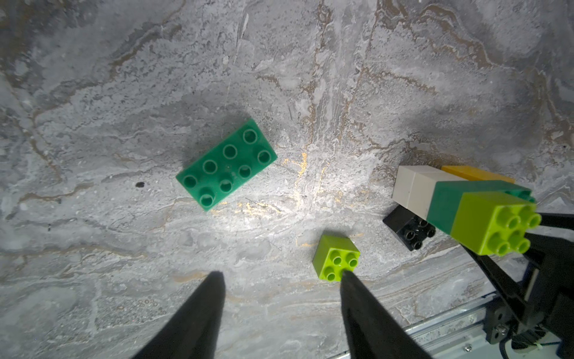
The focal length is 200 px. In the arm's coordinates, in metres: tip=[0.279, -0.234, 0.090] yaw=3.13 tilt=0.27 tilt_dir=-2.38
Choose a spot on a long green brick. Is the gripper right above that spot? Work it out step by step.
Long green brick: at (227, 164)
Going straight down, the gripper lands at: (264, 207)
Gap right in the picture ≈ -0.026 m
Gap up in the picture ≈ 0.042 m
Picture right, in the arm's axes = (cos(yaw), sin(yaw)) = (cos(3.13), sin(3.13)) = (-1.000, 0.012)
Picture up, in the arm's axes = (-sin(yaw), cos(yaw)) = (-0.012, -1.000)
Move = gap right × picture right + gap up × picture up = -0.026 × (-1.000, 0.012) + 0.042 × (-0.012, -1.000) = (0.025, -0.042) m
New position = tip + move = (0.279, -0.234) + (0.025, -0.042) = (0.304, -0.276) m
Length of the move = √(0.025² + (-0.042)²) = 0.049 m
Lined up (within 0.02 m)? 0.049 ≥ 0.02, so no
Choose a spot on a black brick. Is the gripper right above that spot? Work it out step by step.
Black brick: at (410, 228)
Going straight down, the gripper lands at: (264, 207)
Gap right in the picture ≈ 0.131 m
Gap up in the picture ≈ -0.023 m
Picture right, in the arm's axes = (cos(yaw), sin(yaw)) = (cos(3.13), sin(3.13)) = (-1.000, 0.012)
Picture up, in the arm's axes = (-sin(yaw), cos(yaw)) = (-0.012, -1.000)
Move = gap right × picture right + gap up × picture up = 0.131 × (-1.000, 0.012) + (-0.023) × (-0.012, -1.000) = (-0.131, 0.025) m
New position = tip + move = (0.279, -0.234) + (-0.131, 0.025) = (0.148, -0.209) m
Length of the move = √((-0.131)² + 0.025²) = 0.133 m
Lined up (within 0.02 m)? 0.133 ≥ 0.02, so no
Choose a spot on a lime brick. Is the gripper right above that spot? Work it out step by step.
Lime brick: at (337, 257)
Going straight down, the gripper lands at: (264, 207)
Gap right in the picture ≈ 0.059 m
Gap up in the picture ≈ -0.040 m
Picture right, in the arm's axes = (cos(yaw), sin(yaw)) = (cos(3.13), sin(3.13)) = (-1.000, 0.012)
Picture up, in the arm's axes = (-sin(yaw), cos(yaw)) = (-0.012, -1.000)
Move = gap right × picture right + gap up × picture up = 0.059 × (-1.000, 0.012) + (-0.040) × (-0.012, -1.000) = (-0.059, 0.041) m
New position = tip + move = (0.279, -0.234) + (-0.059, 0.041) = (0.220, -0.193) m
Length of the move = √((-0.059)² + 0.041²) = 0.072 m
Lined up (within 0.02 m)? 0.072 ≥ 0.02, so no
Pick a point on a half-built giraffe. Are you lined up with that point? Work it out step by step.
Half-built giraffe: at (447, 202)
Going straight down, the gripper lands at: (264, 207)
Gap right in the picture ≈ 0.126 m
Gap up in the picture ≈ 0.015 m
Picture right, in the arm's axes = (cos(yaw), sin(yaw)) = (cos(3.13), sin(3.13)) = (-1.000, 0.012)
Picture up, in the arm's axes = (-sin(yaw), cos(yaw)) = (-0.012, -1.000)
Move = gap right × picture right + gap up × picture up = 0.126 × (-1.000, 0.012) + 0.015 × (-0.012, -1.000) = (-0.126, -0.013) m
New position = tip + move = (0.279, -0.234) + (-0.126, -0.013) = (0.153, -0.247) m
Length of the move = √((-0.126)² + (-0.013)²) = 0.127 m
Lined up (within 0.02 m)? 0.127 ≥ 0.02, so no
